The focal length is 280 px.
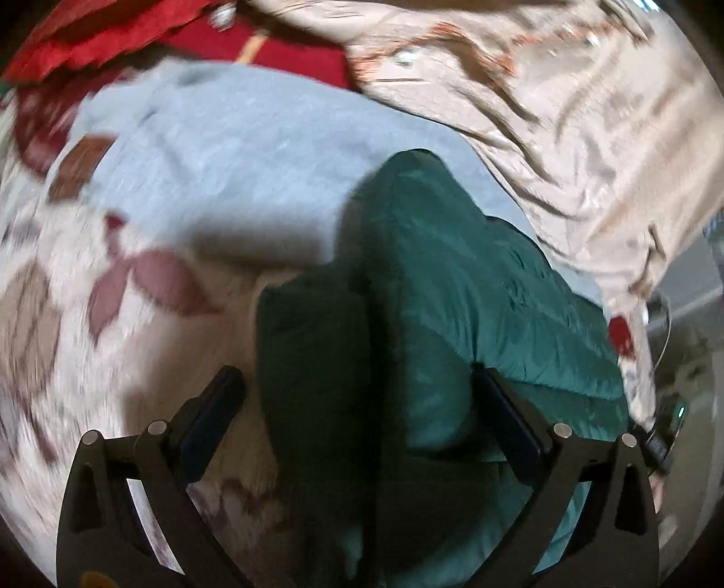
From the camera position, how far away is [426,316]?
9.1cm

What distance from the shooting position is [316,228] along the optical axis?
163 mm

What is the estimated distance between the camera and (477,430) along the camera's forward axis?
0.293ft

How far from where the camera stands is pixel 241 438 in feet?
0.320

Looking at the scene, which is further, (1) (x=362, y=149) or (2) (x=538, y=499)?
(1) (x=362, y=149)

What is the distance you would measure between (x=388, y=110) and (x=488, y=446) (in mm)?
267

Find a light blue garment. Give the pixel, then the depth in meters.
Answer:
[226, 158], 0.134 meters

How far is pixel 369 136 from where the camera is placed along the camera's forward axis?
0.198 m

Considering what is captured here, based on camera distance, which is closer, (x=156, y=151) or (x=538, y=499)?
(x=538, y=499)

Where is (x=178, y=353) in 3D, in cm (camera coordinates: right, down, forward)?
(-8.2, 2.5, 10.6)

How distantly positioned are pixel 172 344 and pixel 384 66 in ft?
0.906

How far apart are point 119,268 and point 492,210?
1.118 ft

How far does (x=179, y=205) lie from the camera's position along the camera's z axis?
118 millimetres

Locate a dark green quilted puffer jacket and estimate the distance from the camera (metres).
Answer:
[453,308], 0.099 metres

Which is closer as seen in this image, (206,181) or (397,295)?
(397,295)

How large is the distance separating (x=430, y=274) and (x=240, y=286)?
0.093 metres

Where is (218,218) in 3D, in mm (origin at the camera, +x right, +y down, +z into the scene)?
(-75, -42, 132)

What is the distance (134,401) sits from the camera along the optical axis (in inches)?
3.41

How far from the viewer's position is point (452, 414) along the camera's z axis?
0.084 m
